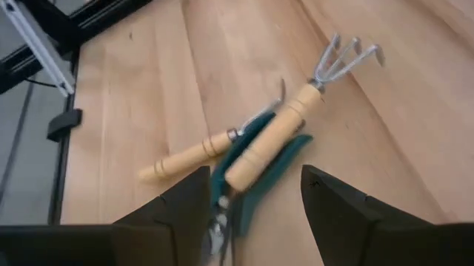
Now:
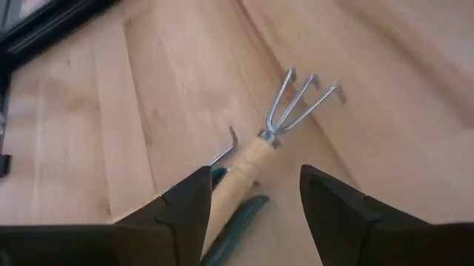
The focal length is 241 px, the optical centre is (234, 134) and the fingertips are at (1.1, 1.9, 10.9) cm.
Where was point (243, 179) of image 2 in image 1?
[294, 115]
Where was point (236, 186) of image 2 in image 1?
[289, 121]
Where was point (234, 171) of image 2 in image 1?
[287, 108]
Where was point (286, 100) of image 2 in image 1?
[328, 64]
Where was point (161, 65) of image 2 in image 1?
[215, 37]
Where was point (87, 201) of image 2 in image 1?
[149, 145]
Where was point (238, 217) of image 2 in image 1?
[287, 150]
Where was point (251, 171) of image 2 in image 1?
[301, 110]
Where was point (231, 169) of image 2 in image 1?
[283, 108]
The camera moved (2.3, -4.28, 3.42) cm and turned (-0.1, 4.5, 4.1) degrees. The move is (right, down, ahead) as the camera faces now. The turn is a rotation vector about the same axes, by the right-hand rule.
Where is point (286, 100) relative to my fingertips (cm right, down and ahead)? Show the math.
Same point in image 1: (328, 64)
Lens distortion: small
Without the rotation = (328, 64) rotated by (0.1, -4.5, -4.1) degrees = (302, 60)
Disparity in y = 60 − 100 = -40 px
Pixels from centre = 60 − 134 = -74 px
Depth = (focal length × move down − pixels from centre × move ahead) / disparity = (241 × (-4.28) − (-74) × 3.42) / (-40) = (-1031.48 − (-253.08)) / (-40) = -778.4 / (-40) = 19.5 cm
Right of the camera = (x − centre x) × depth / focal length = (286 − 234) × 19.5 / 241 = 4.2 cm
Down from the camera = (y − centre y) × depth / focal length = (100 − 134) × 19.5 / 241 = -2.8 cm
From the fingertips = (right, down, depth) − fingertips = (4.2, -2.8, 19.5) − (1.1, 1.9, 10.9) = (3.1, -4.7, 8.6) cm
Would closing now pinch that exact spot? no
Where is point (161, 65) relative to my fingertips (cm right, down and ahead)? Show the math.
Same point in image 1: (215, 37)
Lens distortion: small
Without the rotation = (215, 37) rotated by (0.1, -4.5, -4.1) degrees = (189, 38)
Disparity in x = 189 − 161 = 28 px
Pixels from centre = 189 − 234 = -45 px
Depth = (focal length × move right − pixels from centre × move ahead) / disparity = (241 × 2.3 − (-45) × 3.42) / 28 = (554.3 − (-153.9)) / 28 = 708.2 / 28 = 25.3 cm
Right of the camera = (x − centre x) × depth / focal length = (161 − 234) × 25.3 / 241 = -7.7 cm
Down from the camera = (y − centre y) × depth / focal length = (65 − 134) × 25.3 / 241 = -7.2 cm
From the fingertips = (right, down, depth) − fingertips = (-7.7, -7.2, 25.3) − (1.1, 1.9, 10.9) = (-8.8, -9.1, 14.4) cm
Would closing now pinch that exact spot? no
